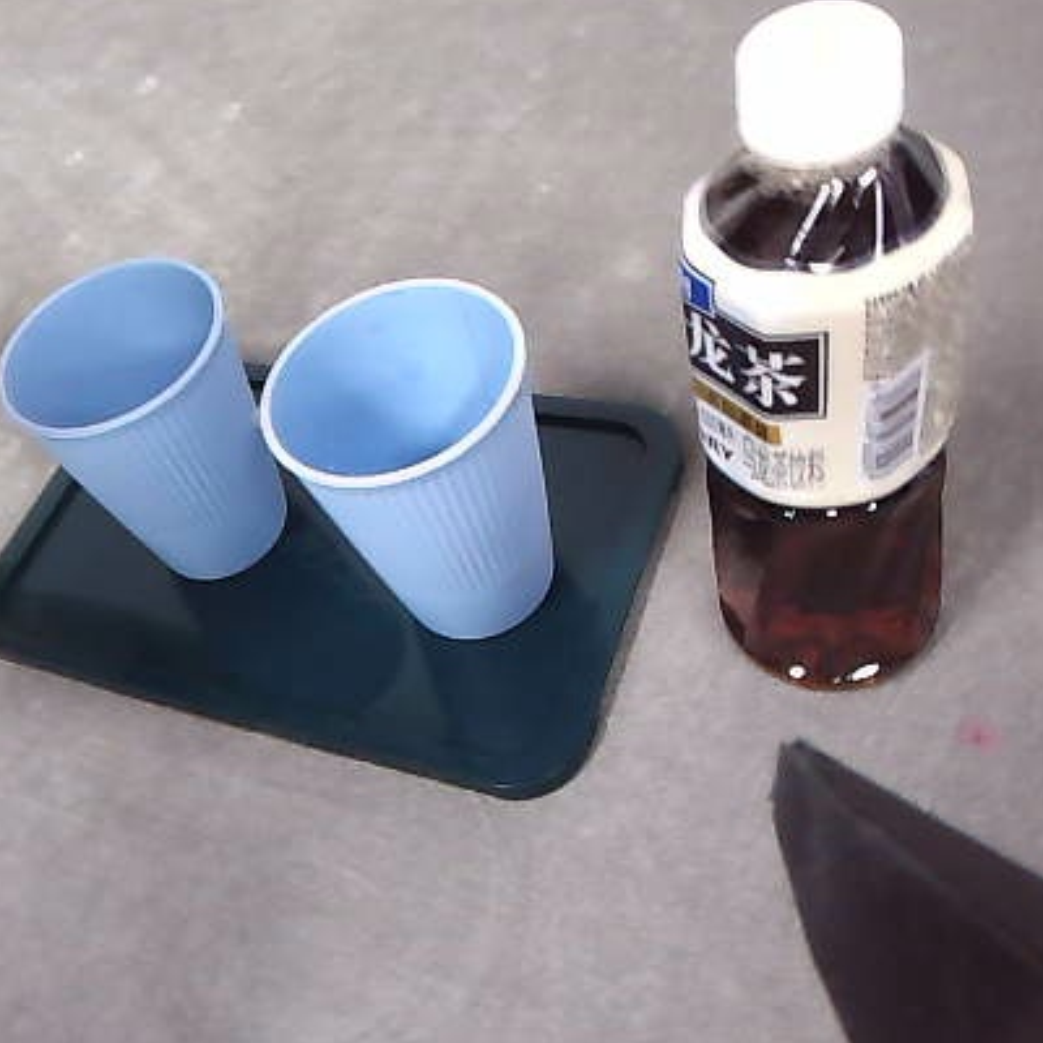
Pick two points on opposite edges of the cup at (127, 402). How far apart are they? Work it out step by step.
Real size ≈ 11.8 cm
Edge pixels: (87, 276), (183, 574)
Apparent size = sqrt((183 - 87)^2 + (574 - 276)^2) = 313 px
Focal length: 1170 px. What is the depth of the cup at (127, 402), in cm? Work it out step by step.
Distance = focal length * real size / apparent size = 1170 * 11.8 / 313 = 44.1 cm
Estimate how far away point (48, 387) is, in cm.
42.9
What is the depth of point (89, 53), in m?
0.761
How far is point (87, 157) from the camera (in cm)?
68.8
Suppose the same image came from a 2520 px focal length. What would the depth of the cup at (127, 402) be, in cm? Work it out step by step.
Distance = focal length * real size / apparent size = 2520 * 11.8 / 313 = 95.0 cm
